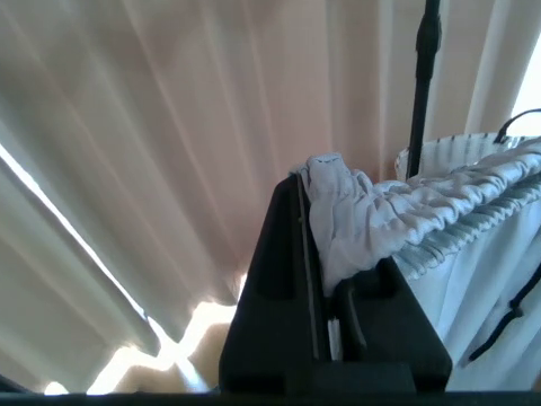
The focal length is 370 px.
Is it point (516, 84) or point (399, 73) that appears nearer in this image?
point (399, 73)

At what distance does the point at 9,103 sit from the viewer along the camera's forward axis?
22.63 inches

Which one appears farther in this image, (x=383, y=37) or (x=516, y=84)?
(x=516, y=84)

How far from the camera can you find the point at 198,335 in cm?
113.8

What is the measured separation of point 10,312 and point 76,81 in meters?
0.523

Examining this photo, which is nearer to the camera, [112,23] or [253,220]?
[112,23]

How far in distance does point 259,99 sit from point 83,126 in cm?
35.6

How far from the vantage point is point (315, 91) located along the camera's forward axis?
84.0 centimetres

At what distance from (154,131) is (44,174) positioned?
0.203 m

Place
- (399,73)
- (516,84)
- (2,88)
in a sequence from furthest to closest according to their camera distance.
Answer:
(516,84)
(399,73)
(2,88)

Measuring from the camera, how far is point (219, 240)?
100.6 centimetres

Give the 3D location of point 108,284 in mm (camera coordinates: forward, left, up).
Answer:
(875, 374, -189)

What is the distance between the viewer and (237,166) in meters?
0.861

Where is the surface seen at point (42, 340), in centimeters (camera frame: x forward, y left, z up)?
(88.6, 53.3, -32.1)

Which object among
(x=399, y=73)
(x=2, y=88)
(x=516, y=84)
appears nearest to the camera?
(x=2, y=88)

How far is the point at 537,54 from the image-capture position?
112.0cm

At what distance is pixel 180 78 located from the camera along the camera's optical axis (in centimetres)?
70.3

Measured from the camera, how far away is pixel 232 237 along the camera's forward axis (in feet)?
3.388

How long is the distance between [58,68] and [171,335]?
0.780m

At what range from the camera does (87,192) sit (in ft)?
2.411

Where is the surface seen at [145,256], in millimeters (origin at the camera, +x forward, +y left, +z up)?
(918, 303, -129)

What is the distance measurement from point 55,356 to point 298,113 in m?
0.845

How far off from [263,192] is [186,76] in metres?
0.345
